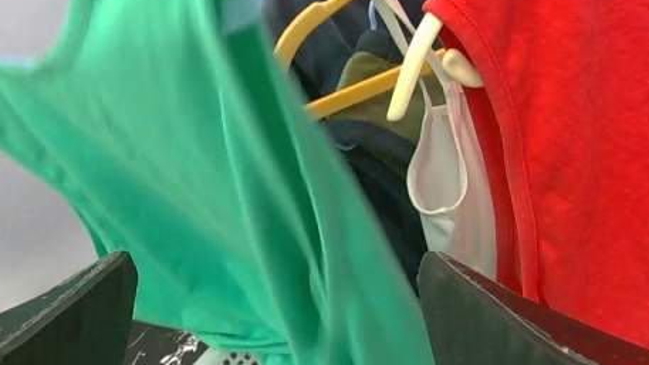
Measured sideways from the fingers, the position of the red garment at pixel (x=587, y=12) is 0.138 metres to the right.
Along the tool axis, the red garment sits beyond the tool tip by 0.133 metres.
